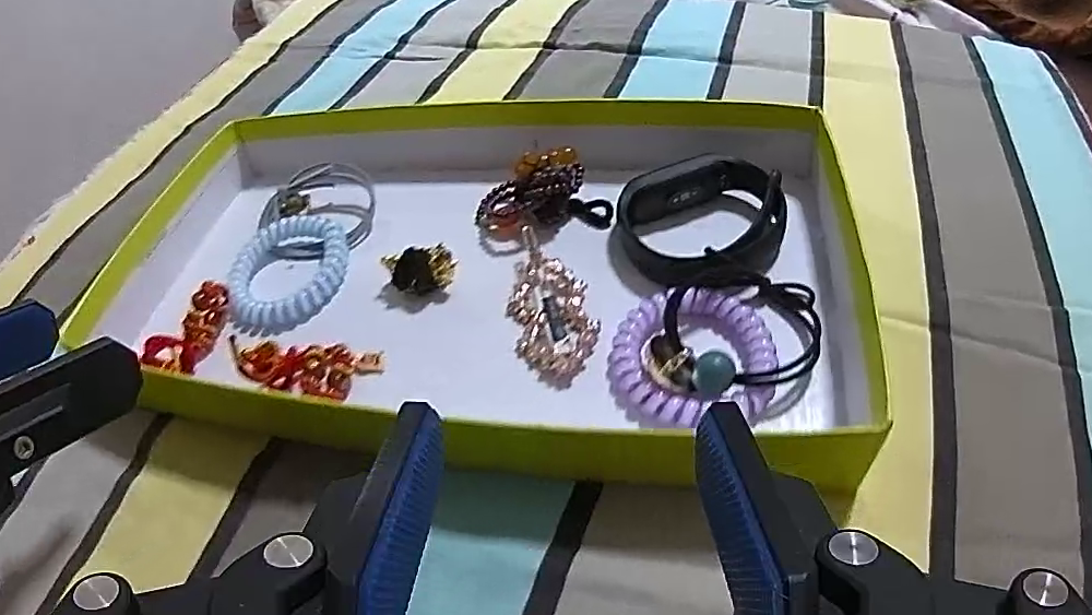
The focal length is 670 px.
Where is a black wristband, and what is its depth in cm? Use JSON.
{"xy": [692, 182], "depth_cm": 25.1}
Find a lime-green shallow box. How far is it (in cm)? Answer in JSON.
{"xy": [432, 163], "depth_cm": 29.8}
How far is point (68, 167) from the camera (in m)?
1.08
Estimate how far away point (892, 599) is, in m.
0.07
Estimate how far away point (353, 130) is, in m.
0.30
